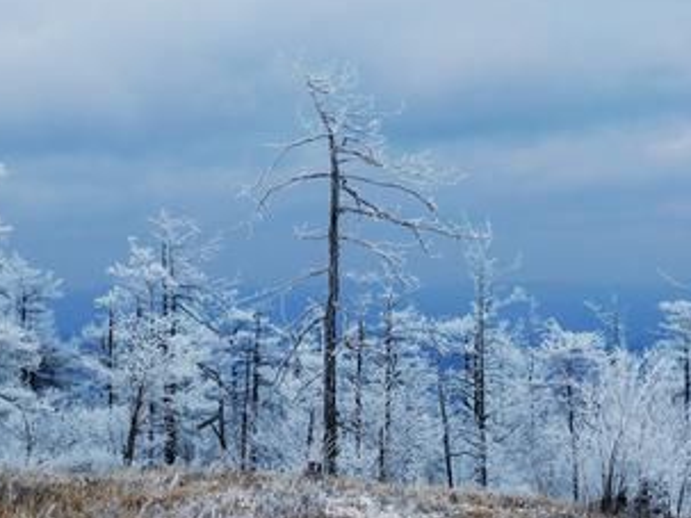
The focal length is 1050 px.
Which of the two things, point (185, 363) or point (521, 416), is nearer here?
point (185, 363)

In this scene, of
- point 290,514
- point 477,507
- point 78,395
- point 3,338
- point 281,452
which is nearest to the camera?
point 290,514

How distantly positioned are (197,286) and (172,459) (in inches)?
266

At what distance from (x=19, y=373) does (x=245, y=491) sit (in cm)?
3662

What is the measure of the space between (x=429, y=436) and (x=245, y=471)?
3420cm

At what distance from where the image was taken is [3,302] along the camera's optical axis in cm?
4092

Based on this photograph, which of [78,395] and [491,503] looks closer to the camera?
[491,503]

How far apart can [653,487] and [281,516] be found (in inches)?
272

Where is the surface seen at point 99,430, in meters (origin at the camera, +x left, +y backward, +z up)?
(10.86, -46.33, -7.53)

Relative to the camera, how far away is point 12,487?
11877 millimetres

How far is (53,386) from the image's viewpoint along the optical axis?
53.9 metres

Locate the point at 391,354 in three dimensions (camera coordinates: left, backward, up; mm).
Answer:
(-1847, -42891, -3891)

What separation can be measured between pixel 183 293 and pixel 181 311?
0.75 m

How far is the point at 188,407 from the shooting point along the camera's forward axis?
40.1 m

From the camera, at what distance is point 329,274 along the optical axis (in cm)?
2001

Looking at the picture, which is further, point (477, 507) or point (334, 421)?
point (334, 421)

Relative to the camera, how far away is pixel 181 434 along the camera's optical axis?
1764 inches

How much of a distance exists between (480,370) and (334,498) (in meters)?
26.3

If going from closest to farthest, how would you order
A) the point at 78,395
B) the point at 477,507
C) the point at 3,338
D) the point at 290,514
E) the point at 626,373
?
the point at 290,514, the point at 477,507, the point at 626,373, the point at 3,338, the point at 78,395

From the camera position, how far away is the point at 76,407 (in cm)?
4994

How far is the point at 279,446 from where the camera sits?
1864 inches

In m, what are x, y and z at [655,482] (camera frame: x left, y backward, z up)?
(-4.60, -15.78, -3.31)

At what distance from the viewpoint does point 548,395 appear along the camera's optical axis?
166ft
